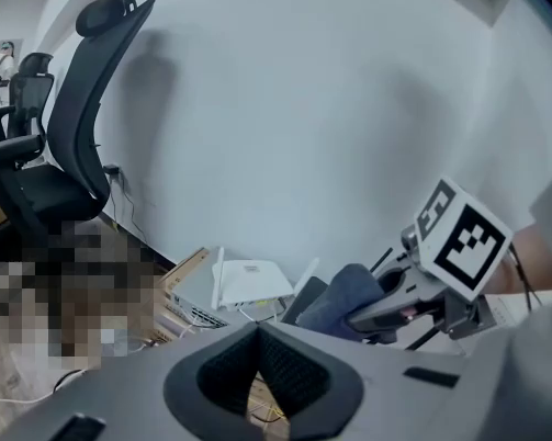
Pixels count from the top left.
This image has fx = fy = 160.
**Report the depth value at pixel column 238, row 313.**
Approximately 11.7 inches.

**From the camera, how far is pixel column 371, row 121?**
It's 13.0 inches away.

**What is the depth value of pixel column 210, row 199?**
It's 19.8 inches away.

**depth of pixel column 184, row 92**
15.5 inches from the camera.

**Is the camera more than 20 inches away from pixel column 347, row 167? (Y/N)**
N.

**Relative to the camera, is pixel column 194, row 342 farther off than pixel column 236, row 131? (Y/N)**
N.

